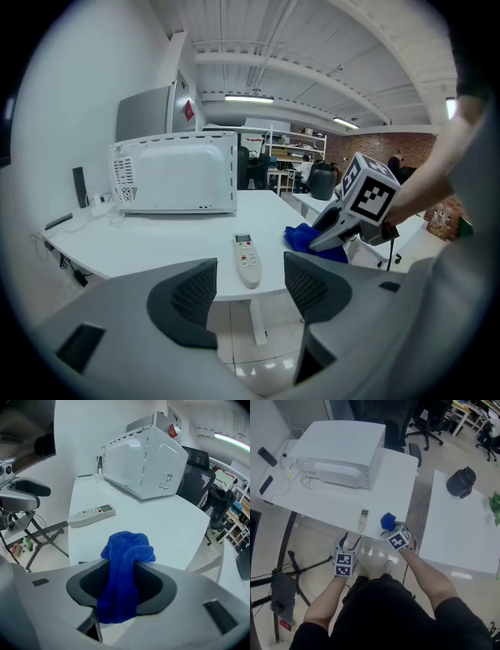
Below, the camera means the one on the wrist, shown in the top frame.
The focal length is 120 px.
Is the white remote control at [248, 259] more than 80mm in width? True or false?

false

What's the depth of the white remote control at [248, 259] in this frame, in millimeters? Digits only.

202

